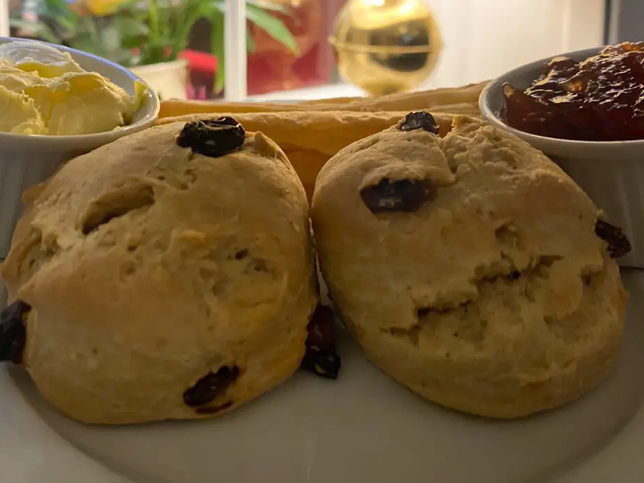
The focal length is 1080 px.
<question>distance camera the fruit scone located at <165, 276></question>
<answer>21.8 centimeters.</answer>
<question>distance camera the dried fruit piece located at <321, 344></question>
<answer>23.0 centimeters.</answer>
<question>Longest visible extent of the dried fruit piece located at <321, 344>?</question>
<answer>1.5 centimeters.</answer>
